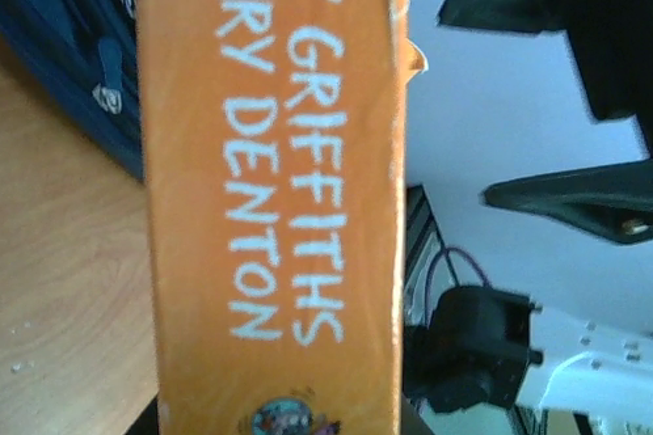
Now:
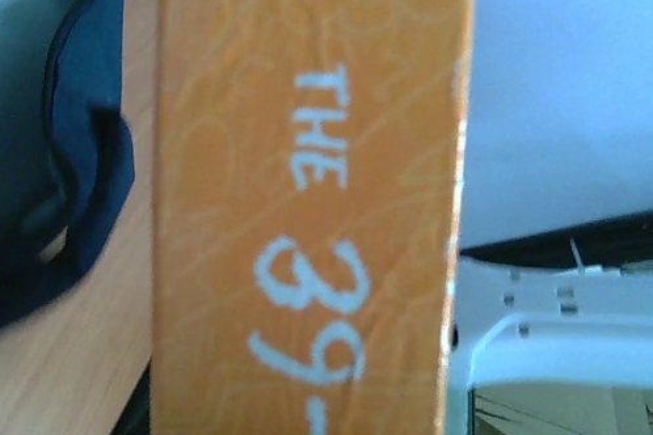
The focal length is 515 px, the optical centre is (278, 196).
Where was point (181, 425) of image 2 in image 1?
moved
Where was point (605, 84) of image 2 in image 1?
out of view
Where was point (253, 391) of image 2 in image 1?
moved
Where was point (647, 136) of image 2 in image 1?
out of view
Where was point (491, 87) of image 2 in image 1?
hidden
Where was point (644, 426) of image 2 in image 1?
out of view
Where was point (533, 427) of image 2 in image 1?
out of view
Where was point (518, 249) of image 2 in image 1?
hidden
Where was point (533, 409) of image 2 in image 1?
out of view
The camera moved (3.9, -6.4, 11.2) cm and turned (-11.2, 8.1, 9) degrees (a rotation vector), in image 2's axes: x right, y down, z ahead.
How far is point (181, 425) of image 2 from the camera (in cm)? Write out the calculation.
Match in image 1: it moved, so can't triangulate
Depth by eye ~ 4.8 cm
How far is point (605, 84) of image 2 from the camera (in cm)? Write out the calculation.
Match in image 1: out of view, so can't triangulate
Depth by eye ~ 48.6 cm
